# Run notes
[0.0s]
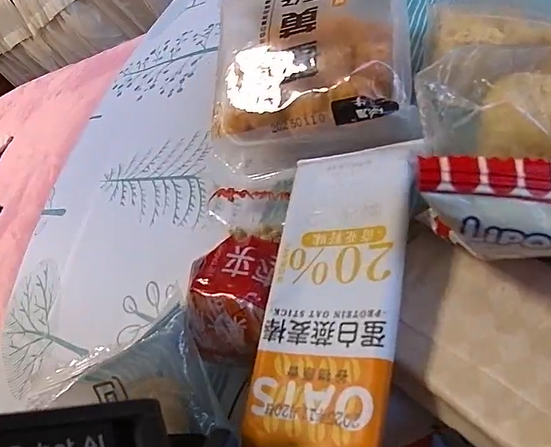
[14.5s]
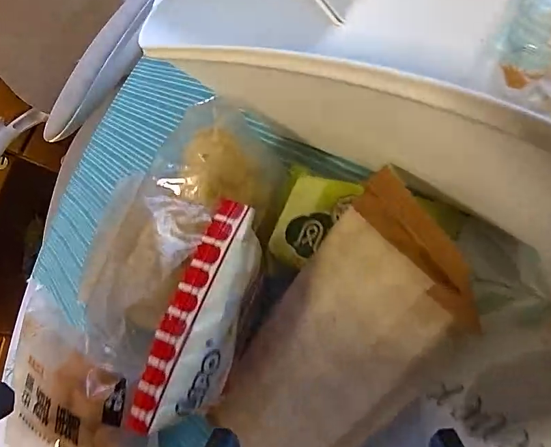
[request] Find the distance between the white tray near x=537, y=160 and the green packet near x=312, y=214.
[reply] 4.1 inches
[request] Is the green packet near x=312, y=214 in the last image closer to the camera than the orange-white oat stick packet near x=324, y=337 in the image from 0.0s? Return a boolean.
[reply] false
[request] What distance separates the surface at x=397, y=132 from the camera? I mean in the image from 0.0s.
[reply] 5.8 inches
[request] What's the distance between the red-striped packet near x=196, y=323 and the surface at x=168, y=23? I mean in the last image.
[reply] 5.0 inches
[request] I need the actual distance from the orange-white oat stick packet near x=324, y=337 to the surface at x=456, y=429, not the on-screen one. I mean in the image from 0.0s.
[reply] 1.9 inches
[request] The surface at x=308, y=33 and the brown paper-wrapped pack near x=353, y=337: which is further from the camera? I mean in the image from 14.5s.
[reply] the surface at x=308, y=33
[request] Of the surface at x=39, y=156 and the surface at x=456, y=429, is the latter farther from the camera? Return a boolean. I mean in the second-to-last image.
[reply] false
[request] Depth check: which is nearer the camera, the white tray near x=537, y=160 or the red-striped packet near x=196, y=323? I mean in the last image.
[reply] the white tray
